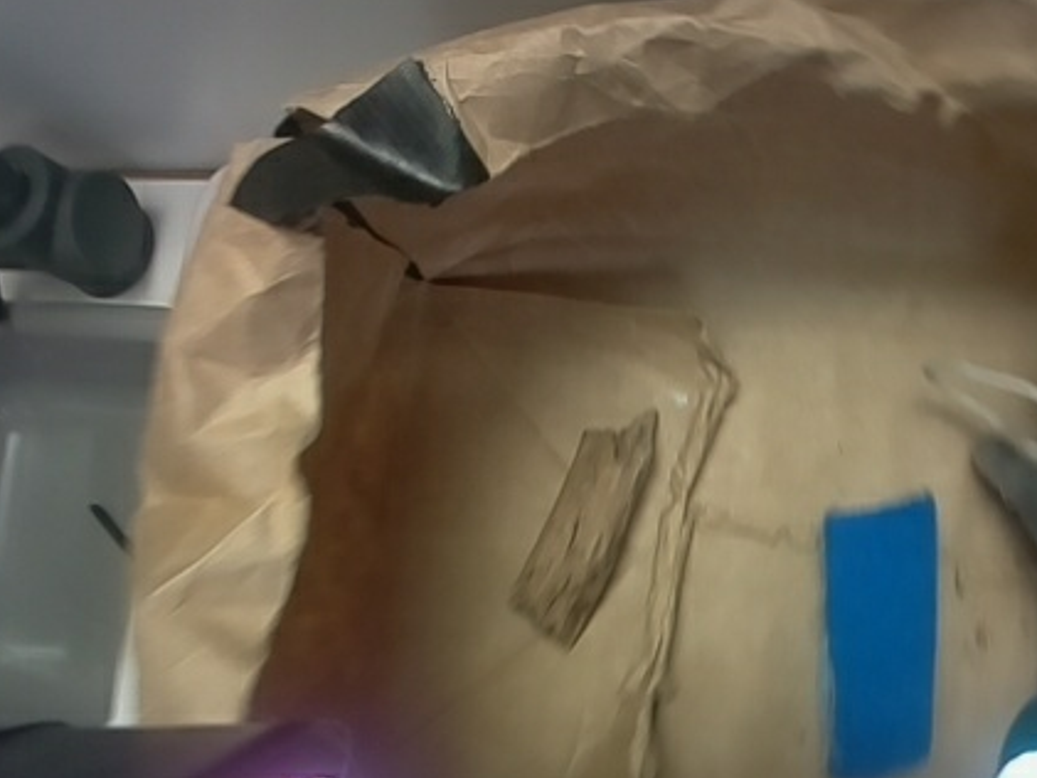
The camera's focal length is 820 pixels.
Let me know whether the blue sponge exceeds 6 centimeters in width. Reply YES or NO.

NO

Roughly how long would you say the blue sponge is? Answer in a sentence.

Taking its longest dimension, the blue sponge measures about 6.7 centimeters.

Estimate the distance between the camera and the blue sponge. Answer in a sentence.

In this image, the depth of the blue sponge is roughly 20.6 centimeters.

